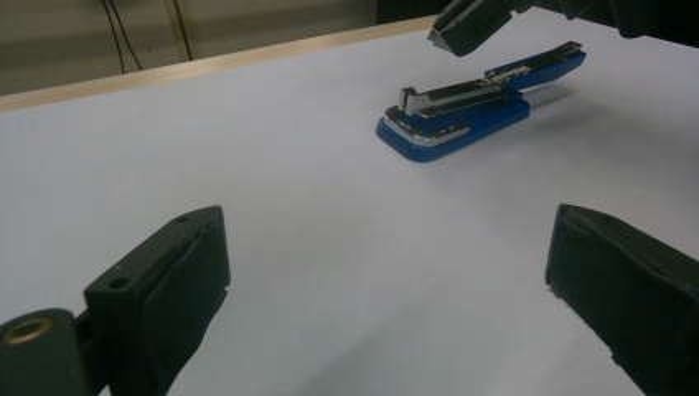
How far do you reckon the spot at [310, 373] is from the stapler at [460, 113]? 21.1 centimeters
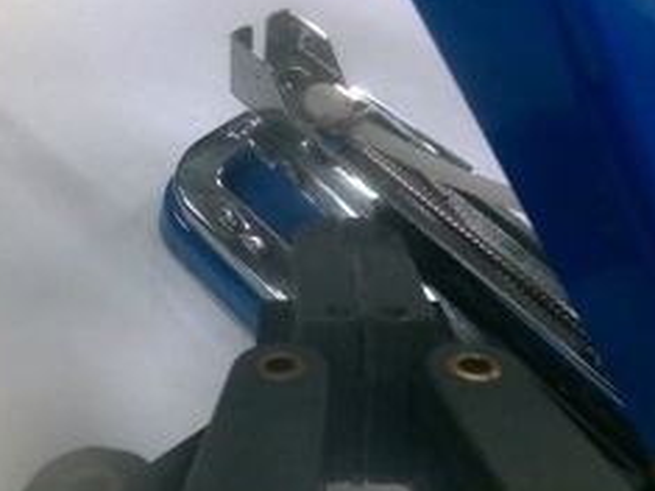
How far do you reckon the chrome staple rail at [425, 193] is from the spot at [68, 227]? 8.2 centimeters
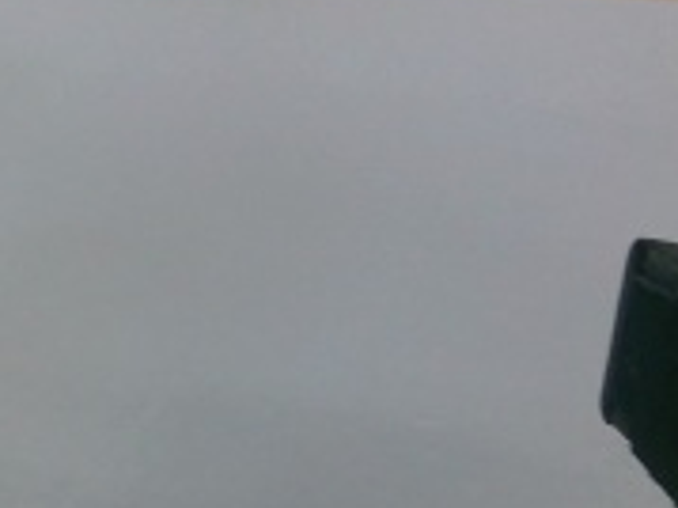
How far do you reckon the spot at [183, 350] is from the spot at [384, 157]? 10.6 centimeters
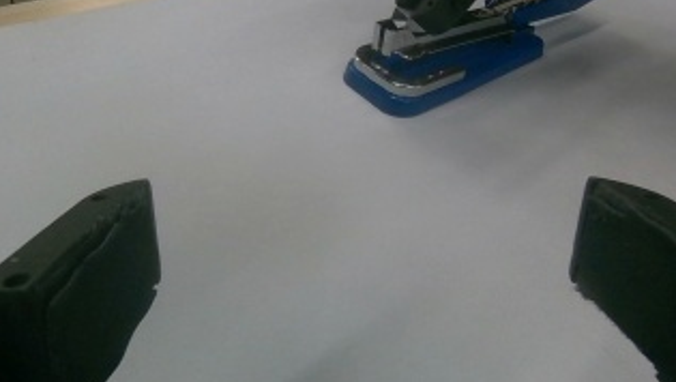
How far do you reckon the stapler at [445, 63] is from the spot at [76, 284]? 24.0 centimeters
